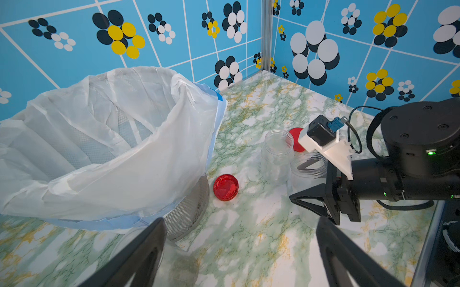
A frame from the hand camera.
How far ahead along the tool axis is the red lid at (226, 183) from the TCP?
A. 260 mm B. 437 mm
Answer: A. 260 mm
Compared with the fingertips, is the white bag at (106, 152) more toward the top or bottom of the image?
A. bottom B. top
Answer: B. top
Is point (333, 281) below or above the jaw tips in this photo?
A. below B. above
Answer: A. below
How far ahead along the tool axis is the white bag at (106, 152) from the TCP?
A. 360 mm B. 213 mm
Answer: B. 213 mm
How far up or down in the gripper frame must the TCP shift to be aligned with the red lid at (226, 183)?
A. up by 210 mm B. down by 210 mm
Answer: B. down by 210 mm
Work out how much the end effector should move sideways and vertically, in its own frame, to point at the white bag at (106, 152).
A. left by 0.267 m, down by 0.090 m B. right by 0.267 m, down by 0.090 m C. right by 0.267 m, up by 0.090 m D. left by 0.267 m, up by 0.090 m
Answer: A. left by 0.267 m, down by 0.090 m
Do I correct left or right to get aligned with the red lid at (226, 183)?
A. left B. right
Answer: A. left
